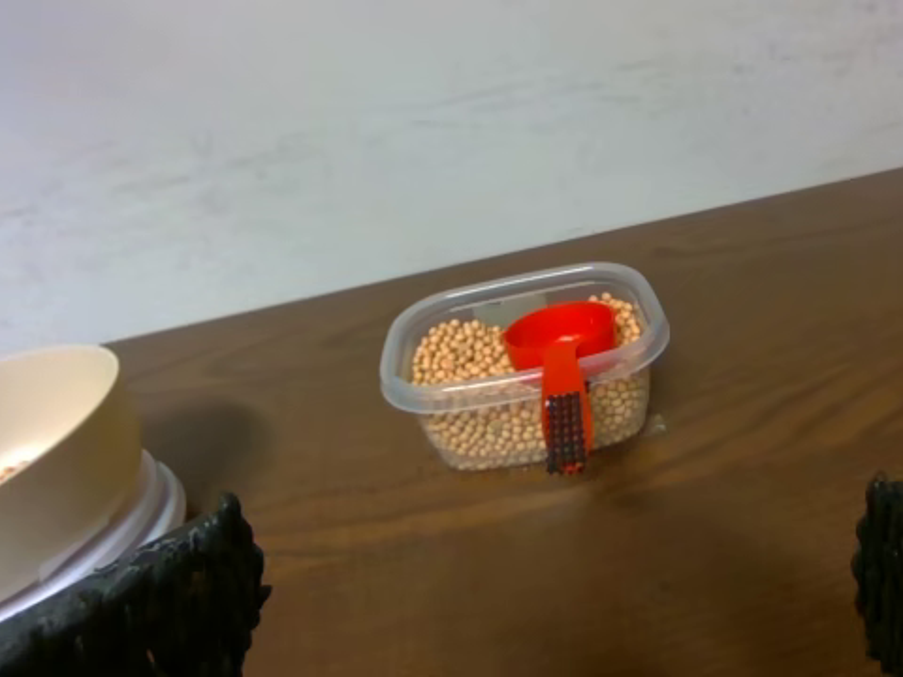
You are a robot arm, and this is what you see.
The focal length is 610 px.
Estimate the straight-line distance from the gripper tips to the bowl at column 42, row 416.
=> 403 millimeters
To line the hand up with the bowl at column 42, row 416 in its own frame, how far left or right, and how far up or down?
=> 302 millimeters left, 124 millimeters down
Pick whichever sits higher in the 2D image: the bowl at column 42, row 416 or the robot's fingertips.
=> the bowl at column 42, row 416
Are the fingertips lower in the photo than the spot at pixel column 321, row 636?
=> no
